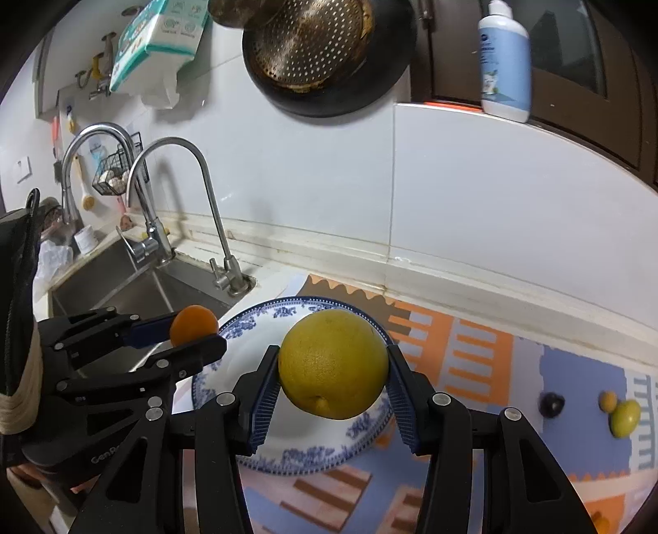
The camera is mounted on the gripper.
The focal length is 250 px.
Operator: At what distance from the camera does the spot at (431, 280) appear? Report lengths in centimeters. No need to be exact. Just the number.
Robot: 32
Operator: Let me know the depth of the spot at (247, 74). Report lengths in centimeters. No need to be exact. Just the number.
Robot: 26
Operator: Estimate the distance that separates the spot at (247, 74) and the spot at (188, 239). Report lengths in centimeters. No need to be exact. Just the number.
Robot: 42
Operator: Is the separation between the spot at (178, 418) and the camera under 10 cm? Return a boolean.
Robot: true
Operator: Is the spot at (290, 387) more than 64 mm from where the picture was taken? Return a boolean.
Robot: true
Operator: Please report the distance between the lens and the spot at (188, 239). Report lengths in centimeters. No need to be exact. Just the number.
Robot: 55
